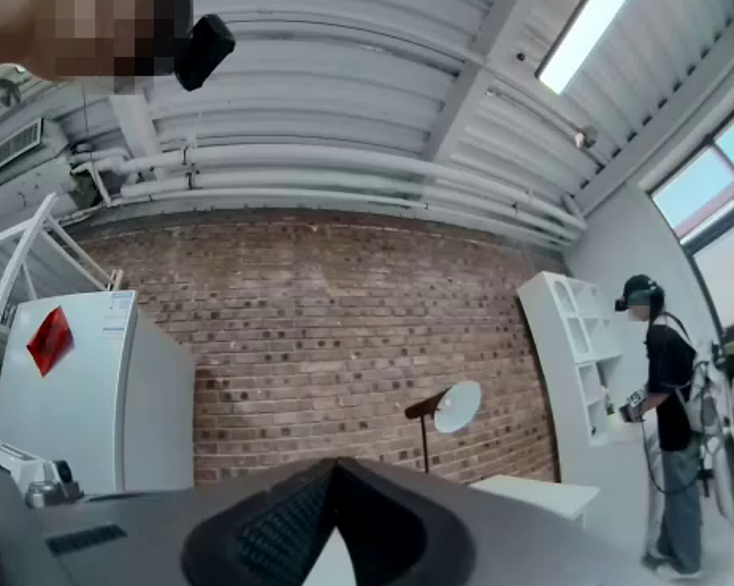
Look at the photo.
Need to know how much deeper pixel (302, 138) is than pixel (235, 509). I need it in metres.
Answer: 1.46 metres.
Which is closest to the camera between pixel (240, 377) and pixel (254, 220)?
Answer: Pixel (240, 377).
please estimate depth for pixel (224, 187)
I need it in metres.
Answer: 1.25 metres.
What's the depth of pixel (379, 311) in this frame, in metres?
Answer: 1.34 metres.
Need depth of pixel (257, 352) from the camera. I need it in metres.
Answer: 1.03 metres.
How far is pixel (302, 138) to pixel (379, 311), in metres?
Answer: 1.28 metres.
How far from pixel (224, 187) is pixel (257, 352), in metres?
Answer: 1.00 metres.
